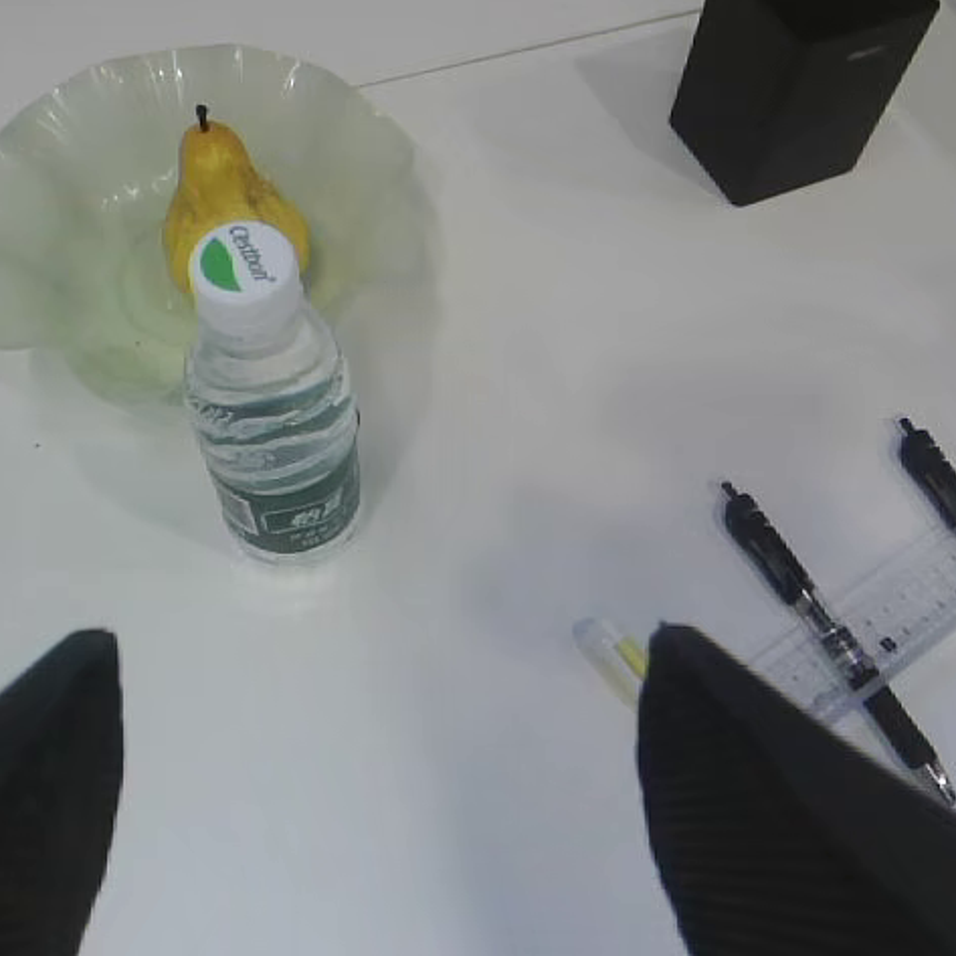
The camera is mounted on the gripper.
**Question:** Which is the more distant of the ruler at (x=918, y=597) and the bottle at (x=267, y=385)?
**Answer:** ruler

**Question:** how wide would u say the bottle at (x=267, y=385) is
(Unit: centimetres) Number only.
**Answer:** 5.5

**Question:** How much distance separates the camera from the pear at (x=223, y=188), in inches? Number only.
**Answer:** 17.4

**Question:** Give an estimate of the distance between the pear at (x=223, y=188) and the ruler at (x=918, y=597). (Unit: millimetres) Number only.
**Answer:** 339

